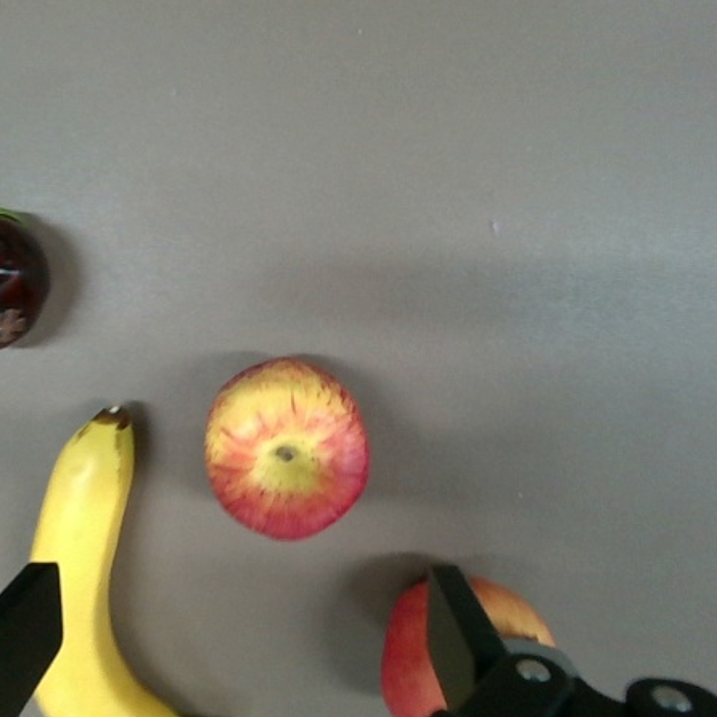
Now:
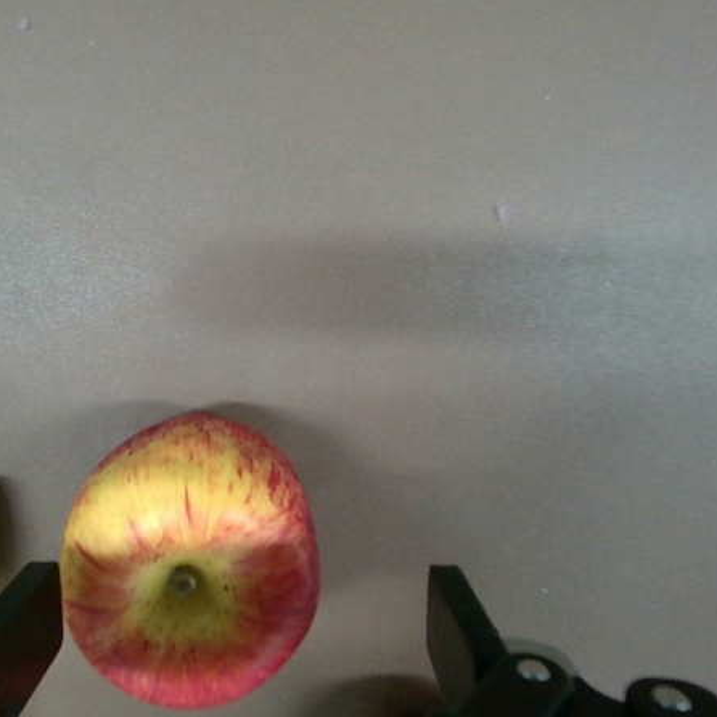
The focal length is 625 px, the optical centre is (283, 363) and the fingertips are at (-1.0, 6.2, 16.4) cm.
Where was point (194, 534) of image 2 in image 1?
[296, 422]
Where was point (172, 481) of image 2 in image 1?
[283, 390]
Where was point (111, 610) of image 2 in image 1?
[243, 469]
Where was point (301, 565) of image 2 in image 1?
[360, 446]
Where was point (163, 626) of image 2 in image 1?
[273, 482]
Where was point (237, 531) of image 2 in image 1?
[322, 422]
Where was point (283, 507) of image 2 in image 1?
[349, 410]
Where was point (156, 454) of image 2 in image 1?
[270, 375]
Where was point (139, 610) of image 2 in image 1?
[259, 471]
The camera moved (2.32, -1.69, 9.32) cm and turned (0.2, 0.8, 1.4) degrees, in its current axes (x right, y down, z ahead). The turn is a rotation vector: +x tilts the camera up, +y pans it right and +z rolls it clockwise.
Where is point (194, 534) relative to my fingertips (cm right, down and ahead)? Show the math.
Same point in image 1: (296, 422)
Lens distortion: small
Corrected for the turn = (296, 422) rotated by (-0.2, -0.8, -1.4) degrees = (289, 424)
Parallax in y = 424 - 534 = -110 px
Pixels from centre = 424 - 363 = 61 px
Depth = (focal length · move down - pixels from centre · move ahead) / parallax = (625 · (-1.69) - 61 · 9.32) / (-110) = (-1056.25 - 568.52) / (-110) = -1624.77 / (-110) = 14.8 cm
Right of the camera = (x - centre x) · depth / focal length = (194 - 283) · 14.8 / 625 = -2.1 cm
Down from the camera = (y - centre y) · depth / focal length = (534 - 363) · 14.8 / 625 = 4.0 cm
From the fingertips = (right, down, depth) - fingertips = (-2.1, 4.0, 14.8) - (-1.0, 6.2, 16.4) = (-1.1, -2.2, -1.6) cm
Is that point where the fingertips would close? no
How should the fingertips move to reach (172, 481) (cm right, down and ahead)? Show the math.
Same point in image 1: (283, 390)
Lens distortion: small
Corrected for the turn = (283, 390) rotated by (-0.2, -0.8, -1.4) degrees = (275, 392)
Parallax in x = 275 - 172 = 103 px
Pixels from centre = 275 - 283 = -8 px
Depth = (focal length · move right - pixels from centre · move ahead) / parallax = (625 · 2.32 - (-8) · 9.32) / 103 = (1450 - (-74.56)) / 103 = 1524.56 / 103 = 14.8 cm
Right of the camera = (x - centre x) · depth / focal length = (172 - 283) · 14.8 / 625 = -2.6 cm
Down from the camera = (y - centre y) · depth / focal length = (481 - 363) · 14.8 / 625 = 2.8 cm
From the fingertips = (right, down, depth) - fingertips = (-2.6, 2.8, 14.8) - (-1.0, 6.2, 16.4) = (-1.6, -3.4, -1.6) cm
Is that point where the fingertips would close? no
